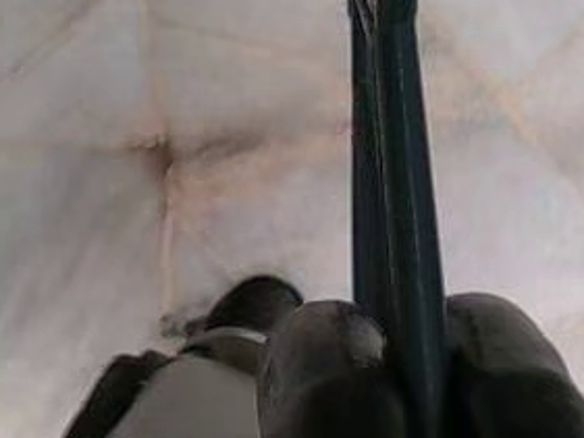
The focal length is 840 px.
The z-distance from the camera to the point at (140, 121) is 24.5 inches.
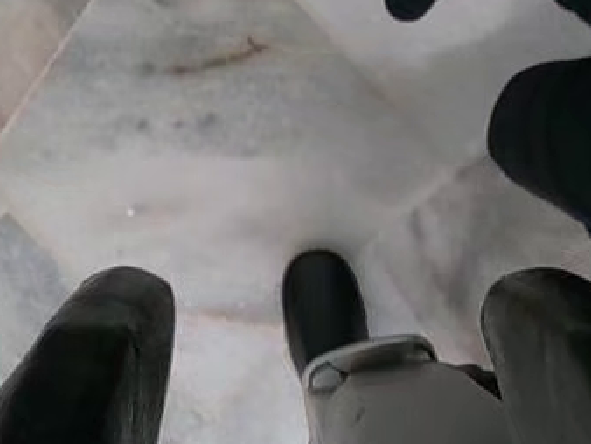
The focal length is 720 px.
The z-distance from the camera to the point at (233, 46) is 25.2 inches.
